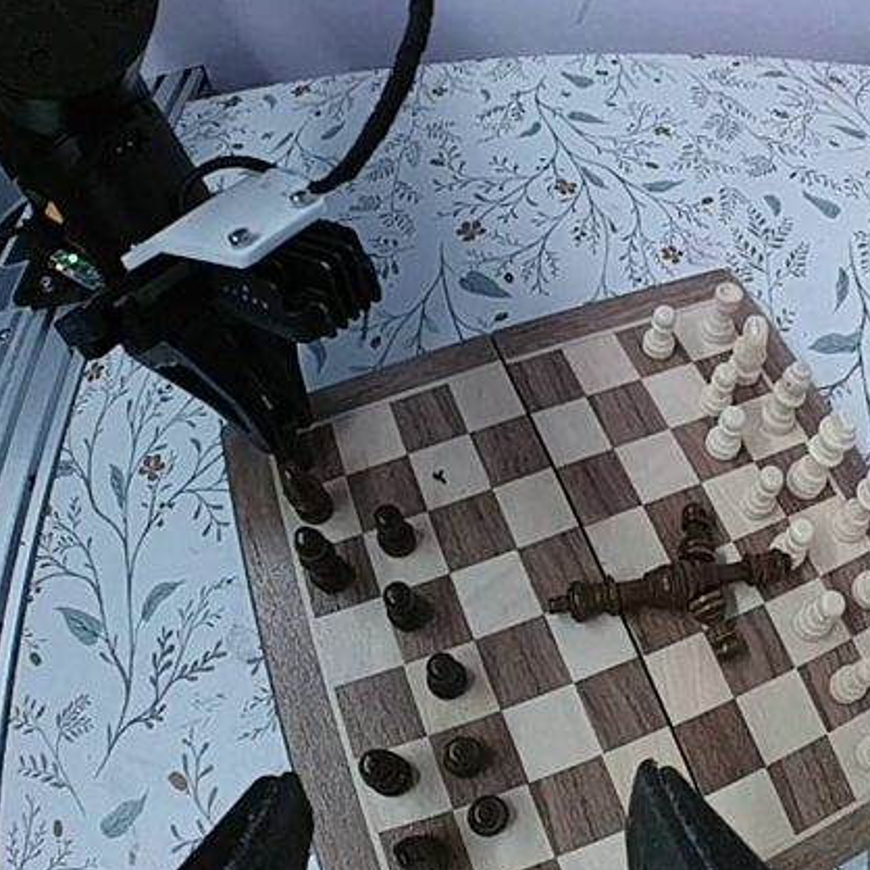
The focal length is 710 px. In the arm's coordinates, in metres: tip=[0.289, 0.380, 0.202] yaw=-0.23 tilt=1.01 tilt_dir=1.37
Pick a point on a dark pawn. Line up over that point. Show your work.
Dark pawn: at (329, 571)
Going straight down, the gripper lands at: (491, 829)
Error right in the image ≈ -0.061 m
Error up in the image ≈ 0.102 m
Image right, in the arm's axes = (cos(yaw), sin(yaw)) = (cos(-0.23), sin(-0.23)) = (0.974, -0.228)
Image up, in the arm's axes = (-sin(yaw), cos(yaw)) = (0.228, 0.974)
Move = error right * image right + error up * image up = -0.061 * (0.974, -0.228) + 0.102 * (0.228, 0.974) = (-0.036, 0.113) m
Target = tip + move = (0.289, 0.380) + (-0.036, 0.113) = (0.253, 0.493) m
Distance to move = sqrt((-0.036)^2 + 0.113^2) = 0.119 m
Lined up to begin with (within 0.02 m)? 0.119 >= 0.02, so no
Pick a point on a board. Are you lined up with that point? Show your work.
Board: at (538, 448)
Going straight down, the gripper lands at: (491, 829)
Error right in the image ≈ 0.028 m
Error up in the image ≈ 0.163 m
Image right, in the arm's axes = (cos(yaw), sin(yaw)) = (cos(-0.23), sin(-0.23)) = (0.974, -0.228)
Image up, in the arm's axes = (-sin(yaw), cos(yaw)) = (0.228, 0.974)
Move = error right * image right + error up * image up = 0.028 * (0.974, -0.228) + 0.163 * (0.228, 0.974) = (0.064, 0.152) m
Target = tip + move = (0.289, 0.380) + (0.064, 0.152) = (0.353, 0.532) m
Distance to move = sqrt(0.064^2 + 0.152^2) = 0.165 m
Lined up (within 0.02 m)? 0.165 >= 0.02, so no
